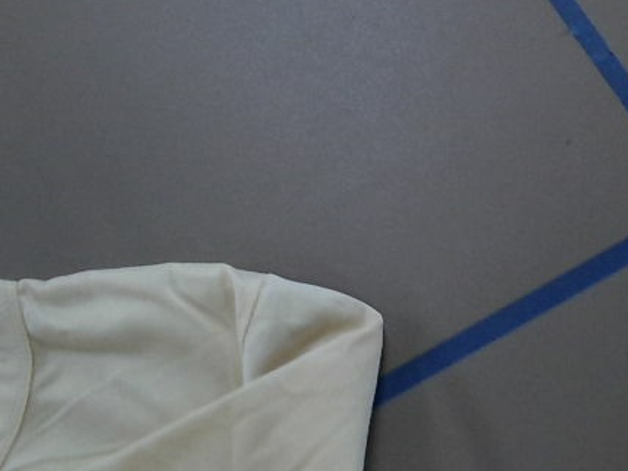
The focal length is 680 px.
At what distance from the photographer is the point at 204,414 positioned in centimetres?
27.9

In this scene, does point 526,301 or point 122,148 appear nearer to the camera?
point 526,301

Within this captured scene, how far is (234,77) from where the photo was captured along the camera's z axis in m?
0.317

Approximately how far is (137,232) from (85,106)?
6.8cm

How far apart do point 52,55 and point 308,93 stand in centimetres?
12.7

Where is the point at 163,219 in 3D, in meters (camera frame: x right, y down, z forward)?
(-0.067, -0.007, 0.305)

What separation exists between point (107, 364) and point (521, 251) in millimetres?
182

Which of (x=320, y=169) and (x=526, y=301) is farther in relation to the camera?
(x=320, y=169)

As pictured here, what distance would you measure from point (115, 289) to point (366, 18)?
0.549 feet

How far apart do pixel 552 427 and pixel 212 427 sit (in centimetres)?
13.7

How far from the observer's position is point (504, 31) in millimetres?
306

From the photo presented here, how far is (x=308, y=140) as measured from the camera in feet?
1.002

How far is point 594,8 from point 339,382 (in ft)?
0.659

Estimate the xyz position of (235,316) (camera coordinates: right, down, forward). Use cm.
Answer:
(-3.3, 3.4, 28.8)

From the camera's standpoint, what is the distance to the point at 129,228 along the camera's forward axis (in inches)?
12.05

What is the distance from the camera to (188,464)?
0.277 meters

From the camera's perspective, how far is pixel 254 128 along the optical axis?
0.310 metres

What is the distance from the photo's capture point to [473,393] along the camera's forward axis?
27.2 cm

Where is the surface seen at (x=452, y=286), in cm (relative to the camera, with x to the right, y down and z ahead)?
(5.8, 2.2, 28.3)

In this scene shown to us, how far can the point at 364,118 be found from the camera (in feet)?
0.999

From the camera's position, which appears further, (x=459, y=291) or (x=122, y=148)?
(x=122, y=148)
